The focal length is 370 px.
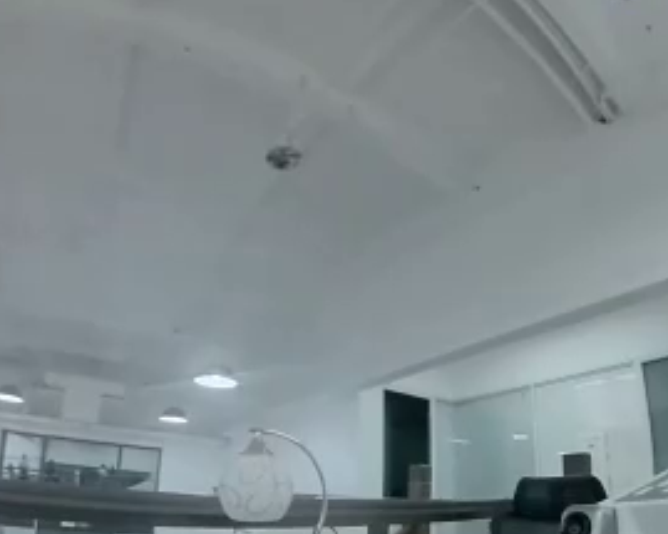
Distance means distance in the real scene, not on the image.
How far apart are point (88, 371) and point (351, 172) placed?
4821mm

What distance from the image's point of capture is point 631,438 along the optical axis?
2.87 meters

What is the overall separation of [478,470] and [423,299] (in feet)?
7.87

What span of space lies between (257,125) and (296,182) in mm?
599

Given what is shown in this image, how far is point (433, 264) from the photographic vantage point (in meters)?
3.49

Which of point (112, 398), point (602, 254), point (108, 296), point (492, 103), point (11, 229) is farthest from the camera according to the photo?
point (112, 398)

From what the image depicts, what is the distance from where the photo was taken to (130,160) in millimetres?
3045

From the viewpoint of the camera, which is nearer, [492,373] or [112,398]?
[492,373]

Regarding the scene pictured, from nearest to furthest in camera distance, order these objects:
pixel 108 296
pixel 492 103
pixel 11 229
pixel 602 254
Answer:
pixel 602 254
pixel 492 103
pixel 11 229
pixel 108 296

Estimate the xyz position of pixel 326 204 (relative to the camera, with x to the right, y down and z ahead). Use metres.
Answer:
(-0.065, -0.562, 3.551)

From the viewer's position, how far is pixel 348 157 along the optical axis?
3176mm

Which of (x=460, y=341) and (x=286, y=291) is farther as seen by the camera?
(x=286, y=291)

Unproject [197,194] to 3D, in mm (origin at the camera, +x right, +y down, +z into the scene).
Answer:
(-1185, -679, 3376)

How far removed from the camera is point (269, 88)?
266.5cm

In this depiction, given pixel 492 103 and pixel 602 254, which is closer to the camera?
pixel 602 254

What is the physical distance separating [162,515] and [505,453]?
14.200 ft

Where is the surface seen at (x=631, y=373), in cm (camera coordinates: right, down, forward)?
(305.9, 83.9, 319.8)

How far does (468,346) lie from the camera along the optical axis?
2.96m

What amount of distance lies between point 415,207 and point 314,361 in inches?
86.19

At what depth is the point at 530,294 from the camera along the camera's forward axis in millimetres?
2703

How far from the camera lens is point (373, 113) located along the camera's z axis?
2.88 meters

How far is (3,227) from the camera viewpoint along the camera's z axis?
3183 mm

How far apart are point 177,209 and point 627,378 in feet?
15.38
